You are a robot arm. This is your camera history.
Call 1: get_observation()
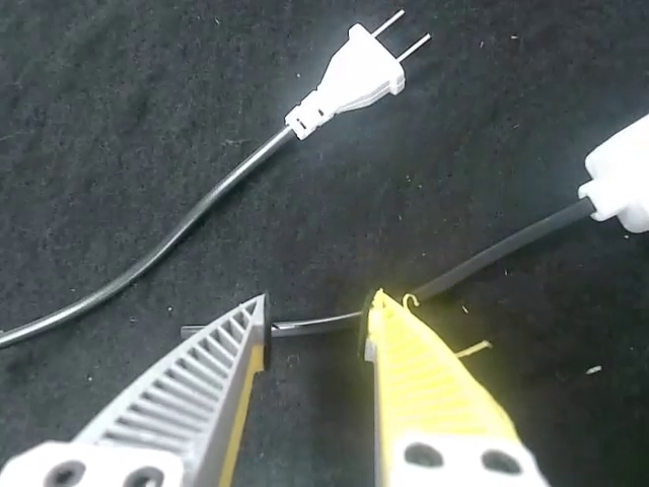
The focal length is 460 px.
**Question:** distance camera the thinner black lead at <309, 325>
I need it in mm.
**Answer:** 145 mm

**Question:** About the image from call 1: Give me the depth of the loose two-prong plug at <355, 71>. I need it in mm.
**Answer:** 148 mm

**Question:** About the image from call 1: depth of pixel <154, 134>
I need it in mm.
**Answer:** 166 mm

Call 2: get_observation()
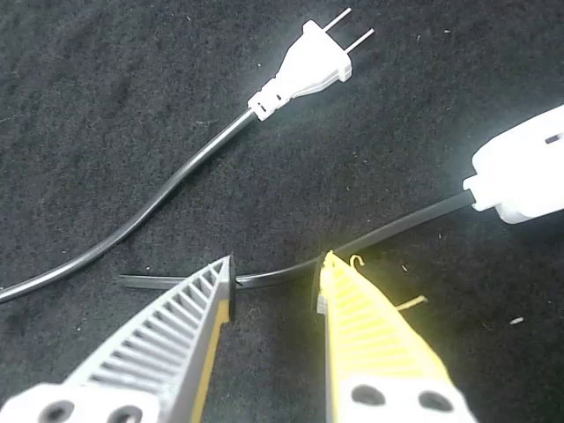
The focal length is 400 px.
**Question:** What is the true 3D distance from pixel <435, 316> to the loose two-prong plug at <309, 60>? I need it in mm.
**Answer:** 101 mm

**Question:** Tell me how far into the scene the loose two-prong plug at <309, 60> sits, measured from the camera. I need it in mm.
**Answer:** 148 mm

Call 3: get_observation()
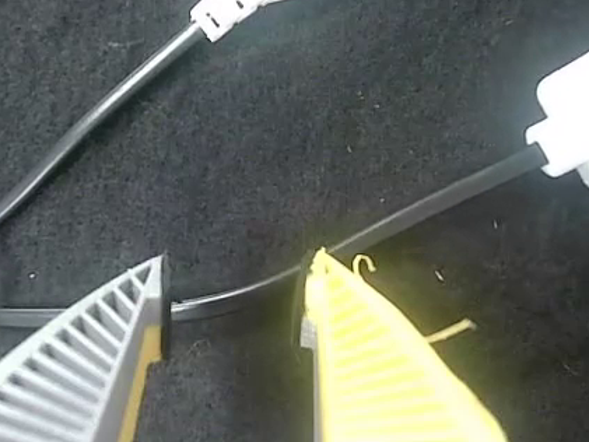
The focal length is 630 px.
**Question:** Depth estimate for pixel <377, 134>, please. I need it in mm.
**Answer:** 149 mm

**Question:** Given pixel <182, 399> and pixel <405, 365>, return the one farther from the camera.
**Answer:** pixel <182, 399>

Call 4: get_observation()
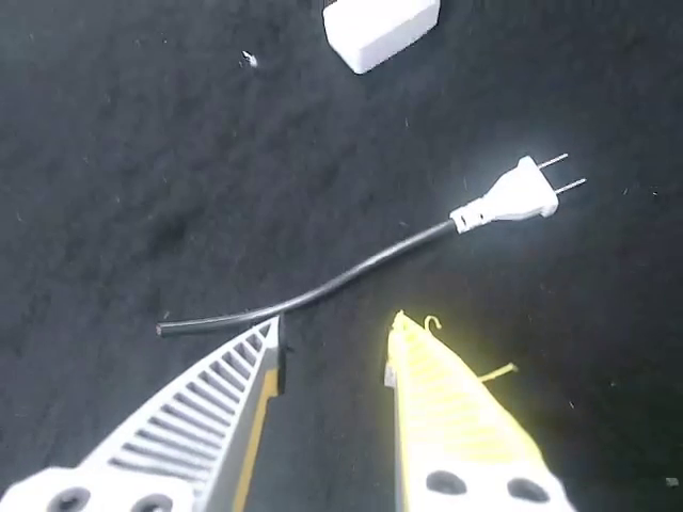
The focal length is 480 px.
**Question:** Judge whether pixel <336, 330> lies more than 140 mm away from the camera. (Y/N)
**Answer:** Y

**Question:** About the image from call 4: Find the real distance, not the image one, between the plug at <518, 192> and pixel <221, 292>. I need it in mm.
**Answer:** 128 mm

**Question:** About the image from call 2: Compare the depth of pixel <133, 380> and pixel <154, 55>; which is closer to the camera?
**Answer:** pixel <133, 380>

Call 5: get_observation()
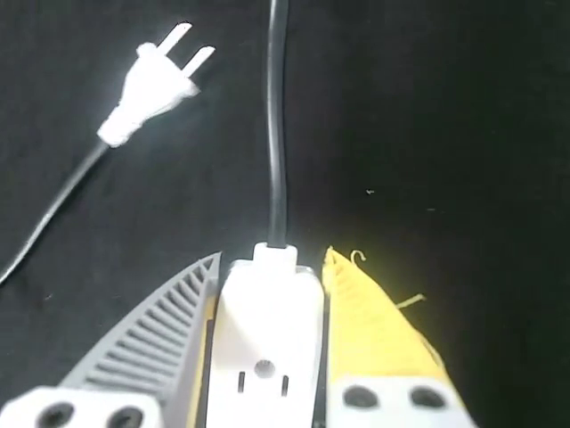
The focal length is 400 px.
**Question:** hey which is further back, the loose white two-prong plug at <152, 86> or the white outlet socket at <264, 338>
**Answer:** the loose white two-prong plug

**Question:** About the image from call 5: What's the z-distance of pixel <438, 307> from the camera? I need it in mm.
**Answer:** 172 mm

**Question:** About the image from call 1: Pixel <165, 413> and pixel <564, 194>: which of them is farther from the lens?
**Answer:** pixel <564, 194>

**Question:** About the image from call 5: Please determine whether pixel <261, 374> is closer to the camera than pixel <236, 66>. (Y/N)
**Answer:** Y

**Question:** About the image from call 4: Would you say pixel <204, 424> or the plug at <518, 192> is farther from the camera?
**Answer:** the plug at <518, 192>

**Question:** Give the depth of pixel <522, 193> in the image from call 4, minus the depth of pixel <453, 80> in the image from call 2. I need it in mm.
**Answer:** 39 mm

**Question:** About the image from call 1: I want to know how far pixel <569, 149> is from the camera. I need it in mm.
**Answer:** 144 mm

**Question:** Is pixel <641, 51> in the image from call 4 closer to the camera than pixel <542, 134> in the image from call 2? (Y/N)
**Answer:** N

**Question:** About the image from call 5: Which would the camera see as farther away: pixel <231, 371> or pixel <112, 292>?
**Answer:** pixel <112, 292>

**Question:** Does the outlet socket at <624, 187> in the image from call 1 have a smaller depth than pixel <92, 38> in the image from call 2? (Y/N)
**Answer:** Y

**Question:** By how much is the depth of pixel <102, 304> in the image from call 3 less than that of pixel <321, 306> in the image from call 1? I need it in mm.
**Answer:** 39 mm

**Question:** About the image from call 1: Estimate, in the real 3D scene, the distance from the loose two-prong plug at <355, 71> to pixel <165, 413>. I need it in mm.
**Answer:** 113 mm

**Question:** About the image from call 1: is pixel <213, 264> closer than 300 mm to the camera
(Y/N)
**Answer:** Y

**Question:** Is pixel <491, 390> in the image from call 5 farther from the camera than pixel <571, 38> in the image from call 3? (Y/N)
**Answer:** Y

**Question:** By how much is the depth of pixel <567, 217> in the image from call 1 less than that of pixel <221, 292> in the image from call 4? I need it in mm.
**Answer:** 69 mm

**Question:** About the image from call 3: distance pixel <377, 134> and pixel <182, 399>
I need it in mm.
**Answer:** 75 mm

